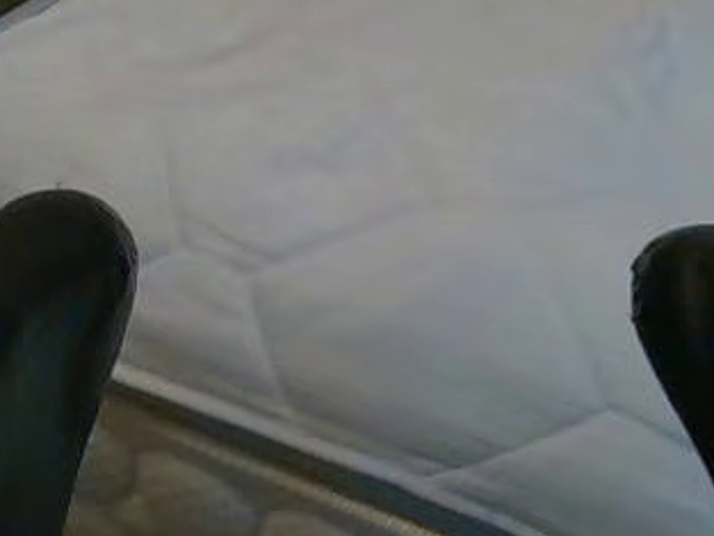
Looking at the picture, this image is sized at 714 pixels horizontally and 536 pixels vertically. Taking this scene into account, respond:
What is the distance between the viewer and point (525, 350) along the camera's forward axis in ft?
1.141

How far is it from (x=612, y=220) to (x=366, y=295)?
0.348 ft

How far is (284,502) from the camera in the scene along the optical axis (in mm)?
376

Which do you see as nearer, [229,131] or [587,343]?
[587,343]

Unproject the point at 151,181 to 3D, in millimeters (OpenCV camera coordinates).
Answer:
(-94, -39, 416)

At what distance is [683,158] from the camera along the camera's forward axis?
409 millimetres

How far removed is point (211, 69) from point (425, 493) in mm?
245

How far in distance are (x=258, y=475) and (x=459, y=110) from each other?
19.3 cm

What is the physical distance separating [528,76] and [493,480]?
8.47 inches

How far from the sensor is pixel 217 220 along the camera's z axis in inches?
15.75

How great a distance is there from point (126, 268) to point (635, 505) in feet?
0.878

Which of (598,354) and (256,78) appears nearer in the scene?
(598,354)

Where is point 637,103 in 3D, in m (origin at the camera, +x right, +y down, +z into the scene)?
(0.134, -0.079, 0.443)

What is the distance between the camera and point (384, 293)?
36.9 centimetres

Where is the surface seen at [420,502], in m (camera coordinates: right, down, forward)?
(0.023, 0.086, 0.350)

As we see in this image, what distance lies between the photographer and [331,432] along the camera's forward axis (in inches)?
14.14

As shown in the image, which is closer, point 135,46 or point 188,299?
point 188,299

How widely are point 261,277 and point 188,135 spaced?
0.303 feet

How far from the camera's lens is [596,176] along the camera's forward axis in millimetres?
402

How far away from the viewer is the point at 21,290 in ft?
0.261

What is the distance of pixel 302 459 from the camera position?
0.365 meters
